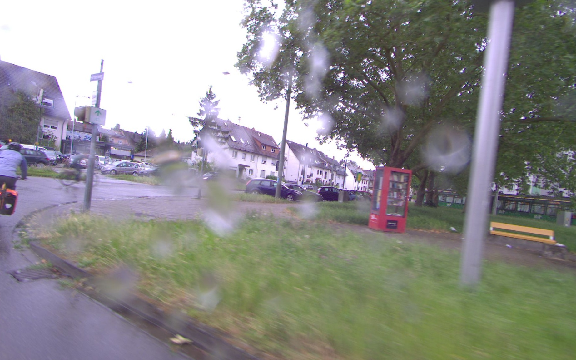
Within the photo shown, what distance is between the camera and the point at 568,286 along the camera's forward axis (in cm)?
448

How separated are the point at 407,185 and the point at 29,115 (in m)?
51.6

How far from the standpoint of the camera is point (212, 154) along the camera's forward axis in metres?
60.0

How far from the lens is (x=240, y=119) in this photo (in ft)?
226

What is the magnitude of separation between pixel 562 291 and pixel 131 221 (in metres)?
7.86

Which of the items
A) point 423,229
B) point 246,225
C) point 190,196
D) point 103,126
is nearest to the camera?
point 246,225

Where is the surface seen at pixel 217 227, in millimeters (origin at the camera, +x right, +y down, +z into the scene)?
(-1607, 1026, 6940)

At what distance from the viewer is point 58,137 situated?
1922 inches

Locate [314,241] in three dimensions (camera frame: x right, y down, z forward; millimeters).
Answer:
(512, 1168, 6066)

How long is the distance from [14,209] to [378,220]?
9599 mm

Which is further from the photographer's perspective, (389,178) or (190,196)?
(190,196)

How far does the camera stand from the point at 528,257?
9145 millimetres

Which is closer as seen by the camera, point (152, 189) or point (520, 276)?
point (520, 276)

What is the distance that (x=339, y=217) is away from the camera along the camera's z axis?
1199 centimetres

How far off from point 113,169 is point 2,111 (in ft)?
76.8

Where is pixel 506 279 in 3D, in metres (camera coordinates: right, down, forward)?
(3.10, 1.36, 4.35)

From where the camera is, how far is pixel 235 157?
60319 millimetres

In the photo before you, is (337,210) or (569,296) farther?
(337,210)

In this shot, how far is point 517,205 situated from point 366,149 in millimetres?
29791

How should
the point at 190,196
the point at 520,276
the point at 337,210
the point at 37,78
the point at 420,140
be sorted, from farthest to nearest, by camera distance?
the point at 37,78 > the point at 190,196 > the point at 420,140 > the point at 337,210 > the point at 520,276

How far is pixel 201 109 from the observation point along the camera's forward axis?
172 feet

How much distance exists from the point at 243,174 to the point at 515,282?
5919cm

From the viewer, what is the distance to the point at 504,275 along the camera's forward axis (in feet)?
15.2
